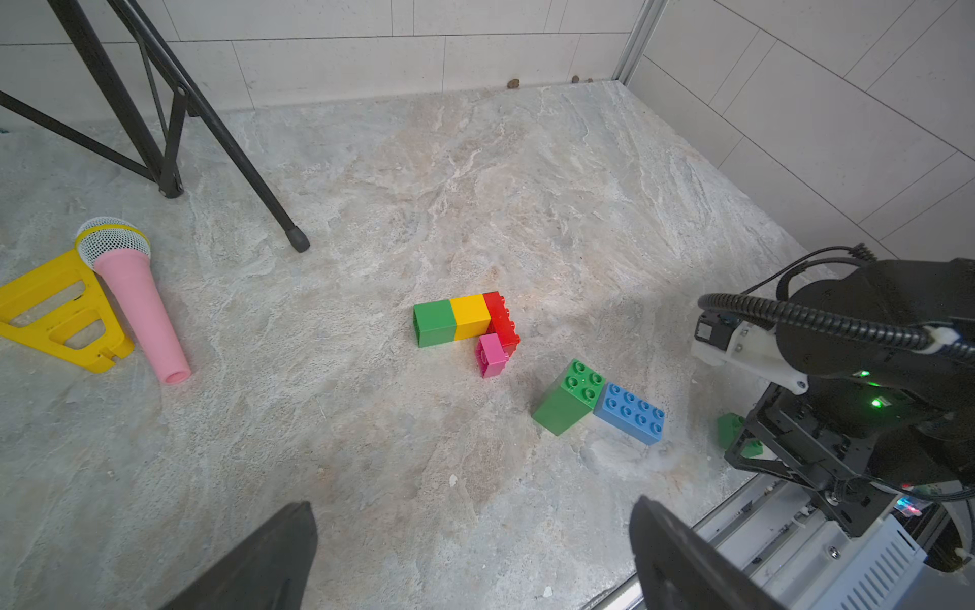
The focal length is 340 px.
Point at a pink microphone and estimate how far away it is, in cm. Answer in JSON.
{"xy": [109, 242], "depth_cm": 31.2}
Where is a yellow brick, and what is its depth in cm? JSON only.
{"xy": [472, 316], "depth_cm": 35.2}
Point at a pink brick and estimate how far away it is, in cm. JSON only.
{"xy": [492, 359], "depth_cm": 33.2}
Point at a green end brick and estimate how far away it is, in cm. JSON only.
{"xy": [570, 399], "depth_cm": 28.3}
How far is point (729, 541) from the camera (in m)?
0.31
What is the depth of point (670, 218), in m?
0.54
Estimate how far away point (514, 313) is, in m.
0.40
